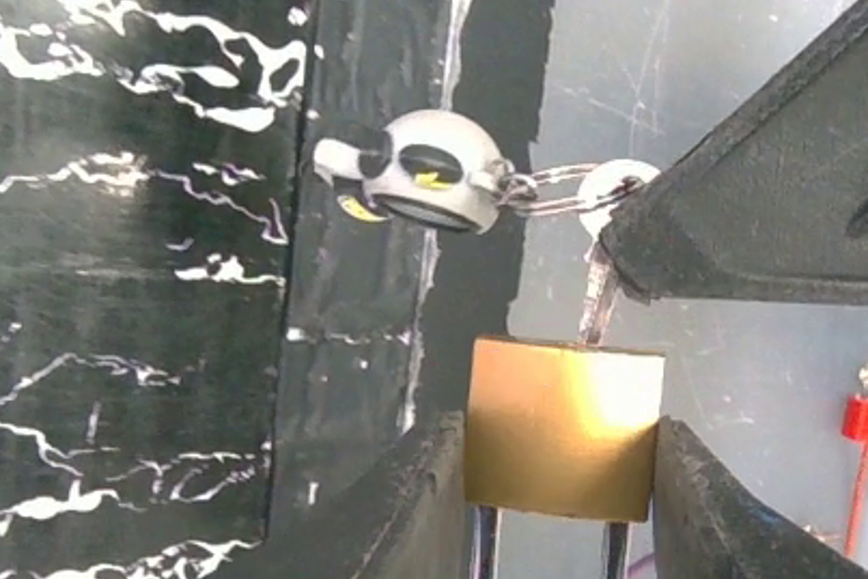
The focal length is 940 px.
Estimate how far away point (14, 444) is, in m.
0.353
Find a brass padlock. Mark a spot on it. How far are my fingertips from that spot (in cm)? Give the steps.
Where the fingertips would meet: at (554, 434), depth: about 14.9 cm
Brass padlock: at (563, 412), depth: about 13.9 cm
Forward = object depth - fingertip depth = 13.9 - 14.9 = -1.0 cm
Right of the fingertips: about 0.2 cm
Down from the fingertips: about -0.4 cm
Total distance = sqrt(forward^2 + right^2 + down^2) = sqrt((-1.0)^2 + 0.2^2 + (-0.4)^2) = 1.1 cm
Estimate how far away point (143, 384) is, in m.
0.377
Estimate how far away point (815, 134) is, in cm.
13.0
